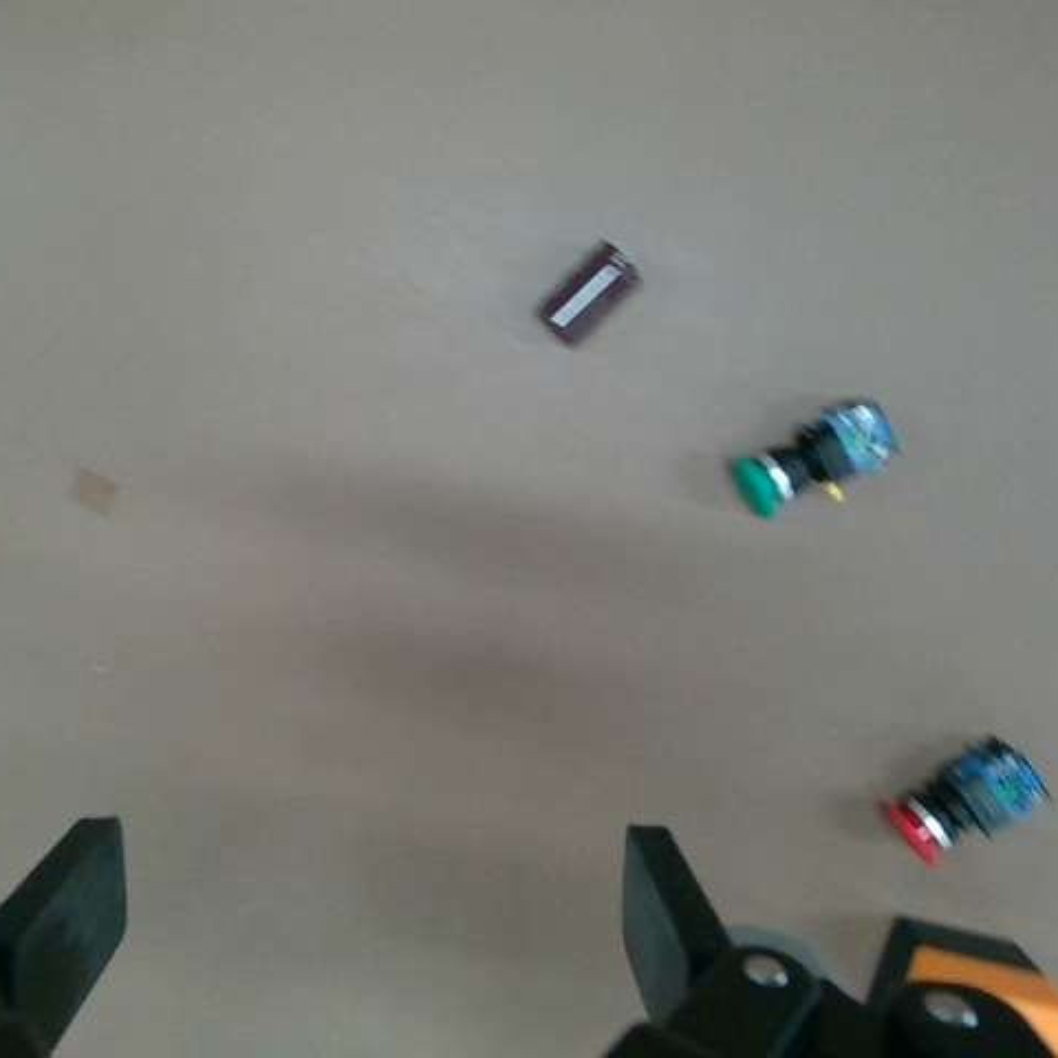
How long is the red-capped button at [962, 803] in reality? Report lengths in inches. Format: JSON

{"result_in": 3.1}

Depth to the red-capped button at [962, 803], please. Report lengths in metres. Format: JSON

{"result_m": 0.486}

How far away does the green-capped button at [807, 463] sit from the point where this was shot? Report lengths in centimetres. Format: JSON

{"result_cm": 45.8}

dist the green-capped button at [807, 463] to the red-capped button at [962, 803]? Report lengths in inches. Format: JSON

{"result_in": 8.7}

